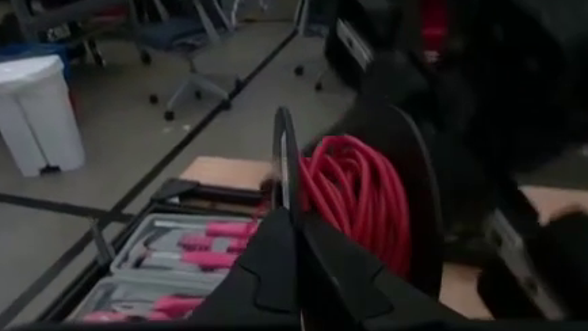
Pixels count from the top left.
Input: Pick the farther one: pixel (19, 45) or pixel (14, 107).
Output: Of pixel (19, 45) and pixel (14, 107), the one with the larger depth is pixel (19, 45).
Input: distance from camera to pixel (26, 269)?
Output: In this image, the depth of pixel (26, 269) is roughly 1.77 metres.
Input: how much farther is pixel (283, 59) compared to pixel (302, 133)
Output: Pixel (283, 59) sits deeper in the scene than pixel (302, 133), by 1.19 metres.
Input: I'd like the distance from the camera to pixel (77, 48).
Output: In this image, the depth of pixel (77, 48) is roughly 4.17 metres.
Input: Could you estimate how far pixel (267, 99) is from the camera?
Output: The camera is separated from pixel (267, 99) by 3.08 metres.
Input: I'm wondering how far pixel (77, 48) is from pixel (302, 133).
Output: From pixel (302, 133) to pixel (77, 48) it is 2.86 metres.
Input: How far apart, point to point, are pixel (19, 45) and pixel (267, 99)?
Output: Pixel (19, 45) and pixel (267, 99) are 1.74 metres apart.
